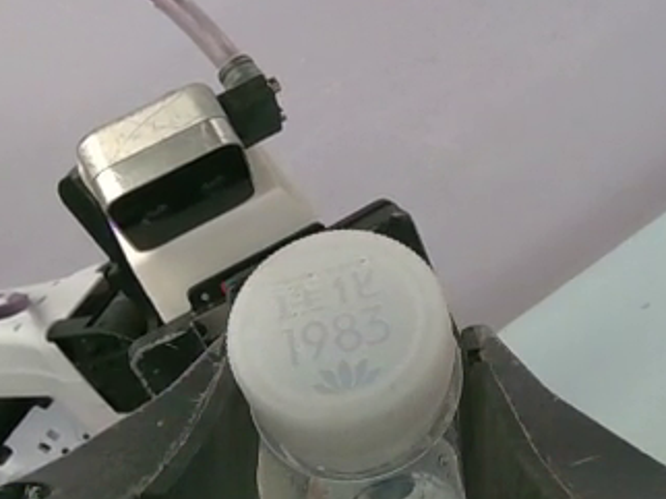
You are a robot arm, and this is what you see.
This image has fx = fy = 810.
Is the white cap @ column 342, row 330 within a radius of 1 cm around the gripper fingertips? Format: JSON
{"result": false}
